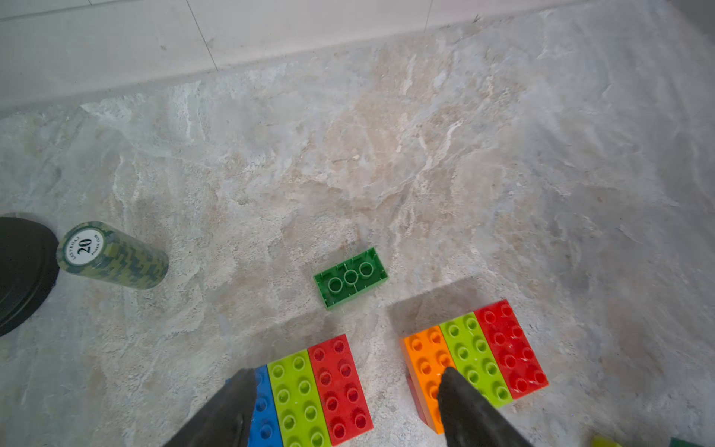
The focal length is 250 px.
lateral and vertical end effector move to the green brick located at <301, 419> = Left 32 mm / down 98 mm
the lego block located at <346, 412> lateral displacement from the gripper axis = Left 1 mm
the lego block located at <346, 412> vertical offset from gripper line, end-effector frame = Down 97 mm
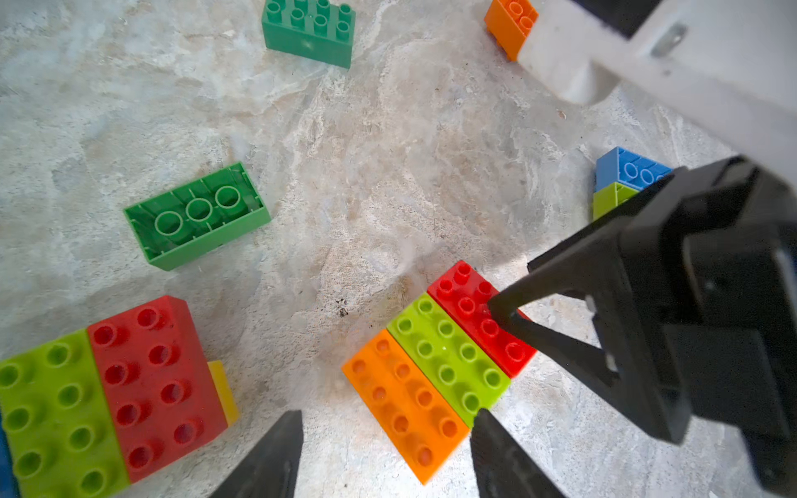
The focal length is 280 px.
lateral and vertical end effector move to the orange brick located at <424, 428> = Right 17 mm / down 37 mm
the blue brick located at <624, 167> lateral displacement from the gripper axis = Right 188 mm
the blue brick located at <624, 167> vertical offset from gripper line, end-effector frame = Up 50 mm
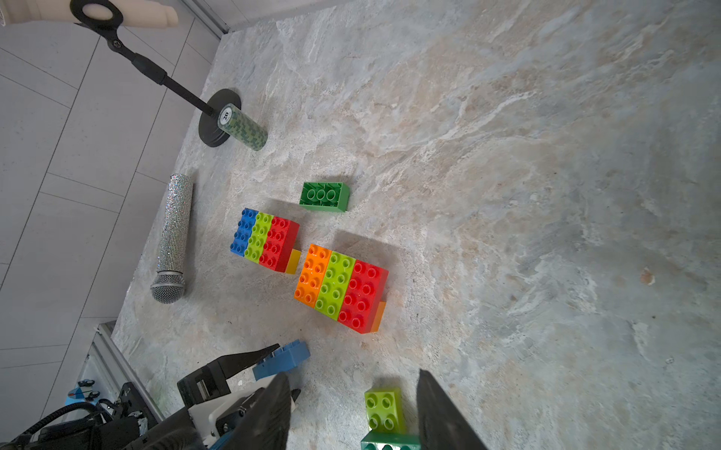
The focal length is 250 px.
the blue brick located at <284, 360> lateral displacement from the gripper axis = Left 81 mm
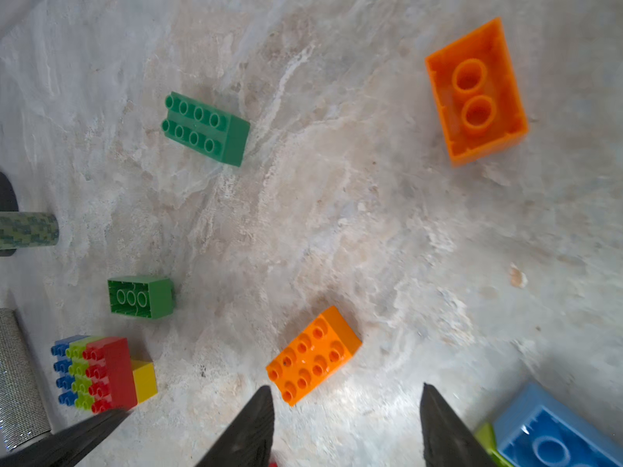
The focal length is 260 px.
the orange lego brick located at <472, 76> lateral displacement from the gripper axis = Right 62 mm
